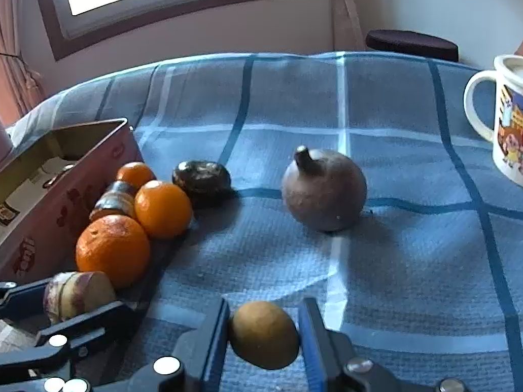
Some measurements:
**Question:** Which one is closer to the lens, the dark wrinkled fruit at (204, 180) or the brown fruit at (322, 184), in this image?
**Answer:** the brown fruit

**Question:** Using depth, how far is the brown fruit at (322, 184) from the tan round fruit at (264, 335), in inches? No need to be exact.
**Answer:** 4 in

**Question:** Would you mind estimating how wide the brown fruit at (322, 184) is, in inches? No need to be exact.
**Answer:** 2 in

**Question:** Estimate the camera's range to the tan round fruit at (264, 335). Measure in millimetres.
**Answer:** 104 mm

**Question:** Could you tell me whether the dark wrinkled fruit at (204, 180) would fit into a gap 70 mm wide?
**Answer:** yes

